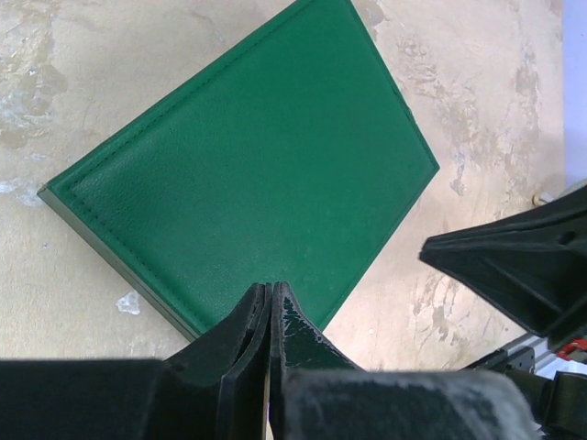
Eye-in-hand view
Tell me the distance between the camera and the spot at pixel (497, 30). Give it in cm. 56.6
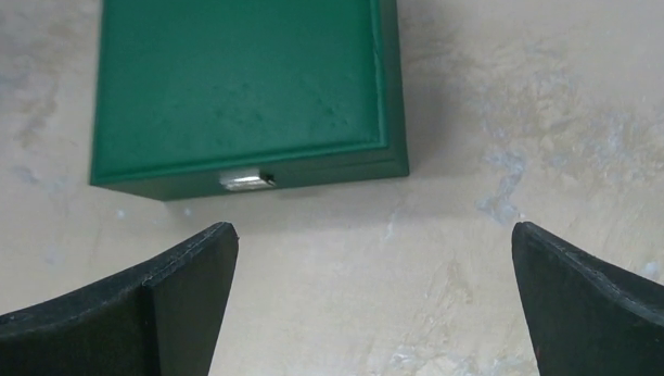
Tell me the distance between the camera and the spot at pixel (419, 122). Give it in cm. 38.3
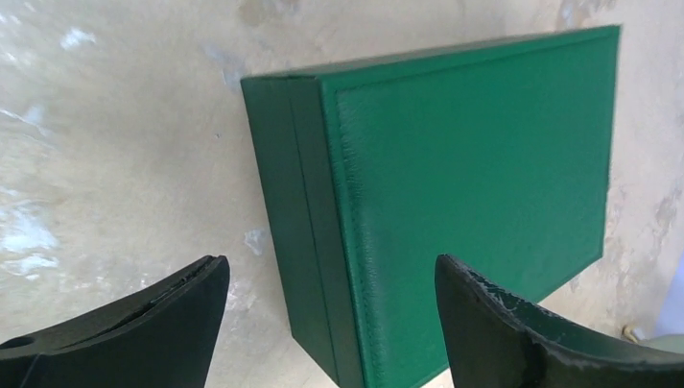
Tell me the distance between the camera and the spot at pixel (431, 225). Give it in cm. 19.7
